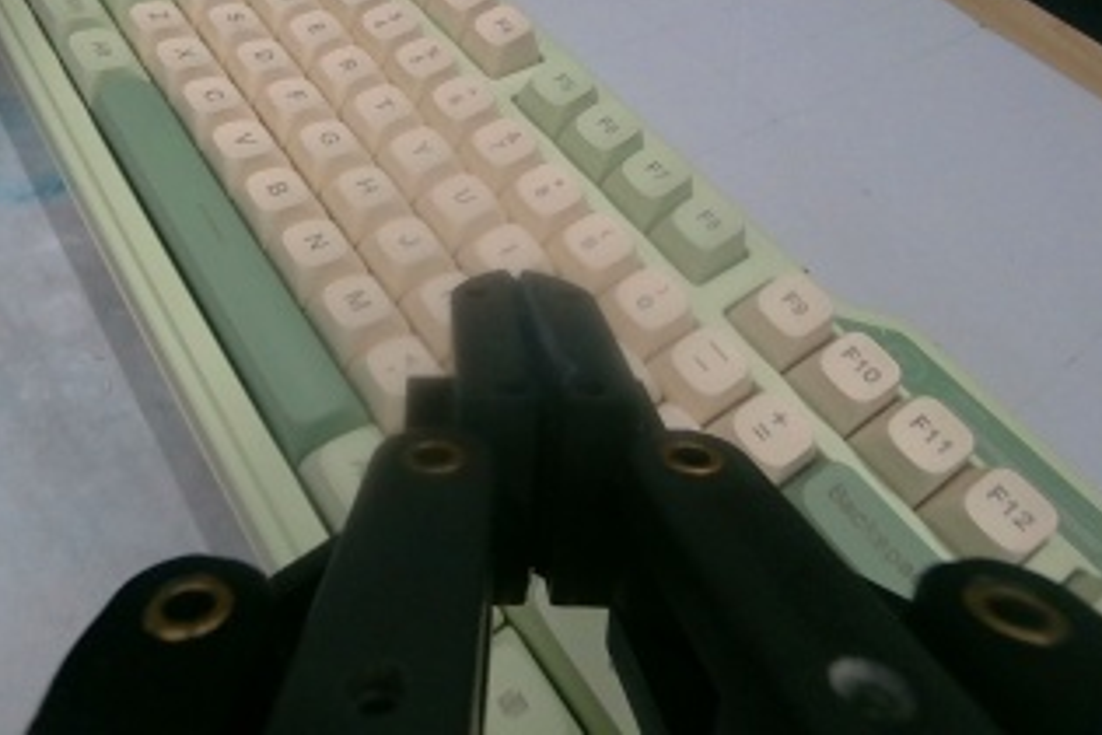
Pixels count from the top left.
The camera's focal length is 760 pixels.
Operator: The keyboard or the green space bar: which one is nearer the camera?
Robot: the green space bar
